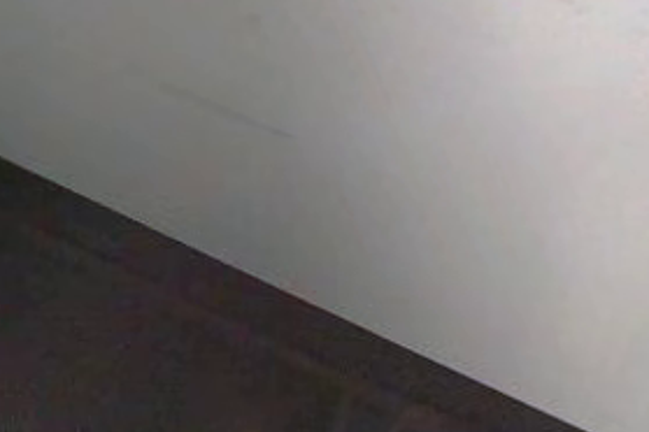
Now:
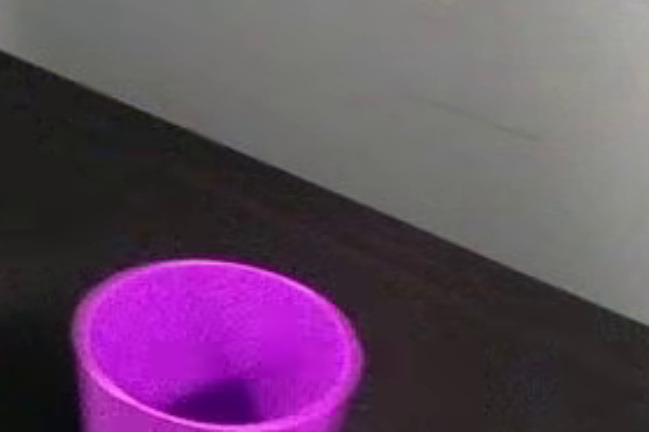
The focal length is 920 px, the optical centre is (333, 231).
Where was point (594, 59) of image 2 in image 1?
[340, 62]
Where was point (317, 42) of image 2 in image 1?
[70, 27]
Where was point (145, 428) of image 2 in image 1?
out of view
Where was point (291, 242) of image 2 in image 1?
out of view
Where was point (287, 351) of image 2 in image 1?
out of view
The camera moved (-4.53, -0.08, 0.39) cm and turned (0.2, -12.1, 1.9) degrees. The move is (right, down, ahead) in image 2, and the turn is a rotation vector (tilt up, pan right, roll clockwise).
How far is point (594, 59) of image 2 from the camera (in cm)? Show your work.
Match in image 1: (340, 62)
Lens distortion: small
With the camera's turn undone = (340, 62) rotated by (-0.2, 12.1, -1.9) degrees = (532, 58)
Parallax in x = 532 - 594 = -62 px
Pixels from centre = 532 - 333 = 199 px
Depth = (focal length × move right - pixels from centre × move ahead) / parallax = (920 × (-4.53) - 199 × 0.39) / (-62) = (-4167.6 - 77.61) / (-62) = -4245.21 / (-62) = 68.5 cm
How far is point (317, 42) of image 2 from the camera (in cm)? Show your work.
Match in image 1: (70, 27)
Lens distortion: small
With the camera's turn undone = (70, 27) rotated by (-0.2, 12.1, -1.9) degrees = (265, 43)
Parallax in x = 265 - 317 = -52 px
Pixels from centre = 265 - 333 = -68 px
Depth = (focal length × move right - pixels from centre × move ahead) / parallax = (920 × (-4.53) - (-68) × 0.39) / (-52) = (-4167.6 - (-26.52)) / (-52) = -4141.08 / (-52) = 79.6 cm
